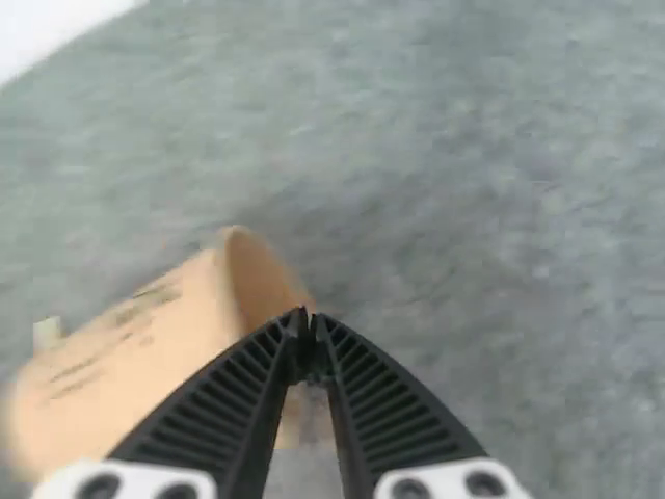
Which is closer to where the photo was taken from, the surface at (17, 306) or the surface at (640, 271)?
(A) the surface at (17, 306)
(B) the surface at (640, 271)
B
The surface at (643, 341) and the surface at (6, 69): which one is nearer to the camera?
(A) the surface at (6, 69)
(B) the surface at (643, 341)
B
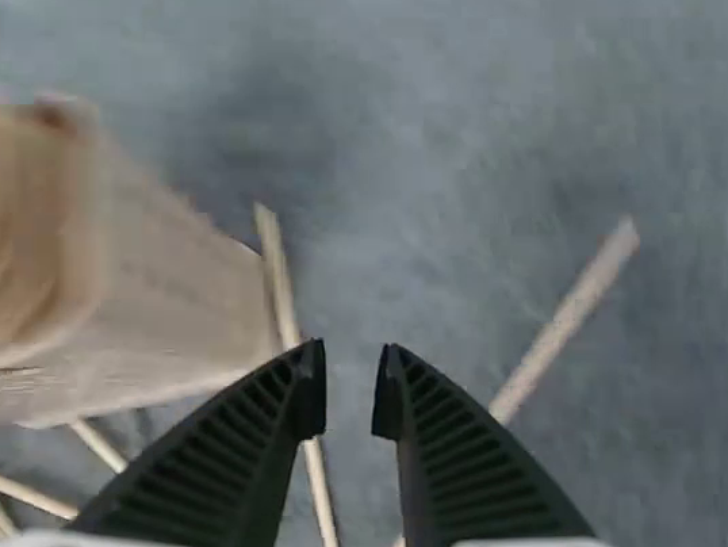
Which is closer to where the photo was taken from, the chopstick located at (279, 283) or the surface at (685, 442)?
(A) the surface at (685, 442)
(B) the chopstick located at (279, 283)
A
The surface at (186, 474) and the surface at (57, 178): which one is nearer to the camera?
(A) the surface at (57, 178)
(B) the surface at (186, 474)
B
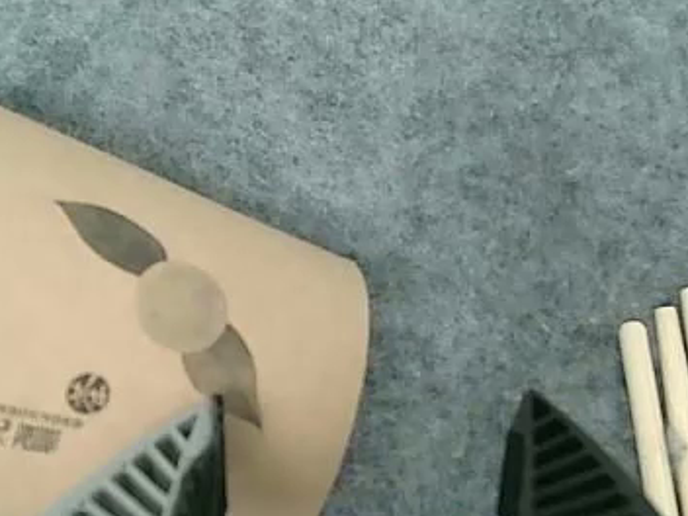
Which is closer to where the photo was taken from, the surface at (540, 251) or the tipped paper cup located at (32, 329)?
(A) the tipped paper cup located at (32, 329)
(B) the surface at (540, 251)
A
The surface at (376, 57) and the surface at (163, 282): which one is nearer to the camera?
(A) the surface at (163, 282)
(B) the surface at (376, 57)
A
